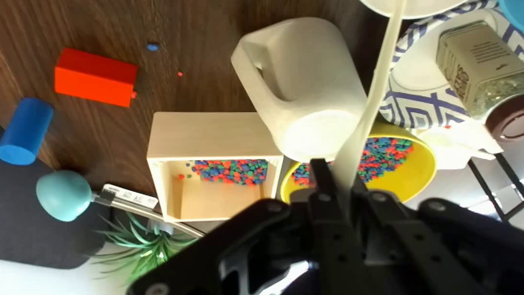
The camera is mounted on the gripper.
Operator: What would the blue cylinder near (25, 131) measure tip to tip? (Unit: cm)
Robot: 6.8cm.
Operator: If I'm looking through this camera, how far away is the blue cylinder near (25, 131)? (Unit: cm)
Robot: Somewhere near 33.2cm.
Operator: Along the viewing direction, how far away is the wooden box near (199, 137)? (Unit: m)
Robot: Close to 0.367m.
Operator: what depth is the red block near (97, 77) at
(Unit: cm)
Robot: Somewhere near 30.5cm.
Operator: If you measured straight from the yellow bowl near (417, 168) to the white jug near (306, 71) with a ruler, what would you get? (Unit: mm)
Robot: My estimate is 252mm.
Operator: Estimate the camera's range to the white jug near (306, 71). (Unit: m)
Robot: 0.268m from the camera.
